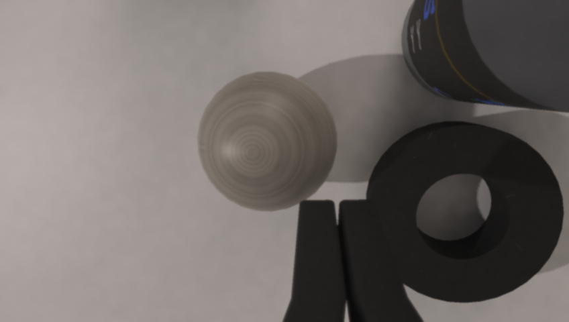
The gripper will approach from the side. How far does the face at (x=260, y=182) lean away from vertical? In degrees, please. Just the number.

67

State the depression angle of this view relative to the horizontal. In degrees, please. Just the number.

77

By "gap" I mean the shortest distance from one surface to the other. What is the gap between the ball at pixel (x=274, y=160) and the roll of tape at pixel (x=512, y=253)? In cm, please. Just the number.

1.7

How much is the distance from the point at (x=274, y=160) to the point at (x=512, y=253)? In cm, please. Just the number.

9.4

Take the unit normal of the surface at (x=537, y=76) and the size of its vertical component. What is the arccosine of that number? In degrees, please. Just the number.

68

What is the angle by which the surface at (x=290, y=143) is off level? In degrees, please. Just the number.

24

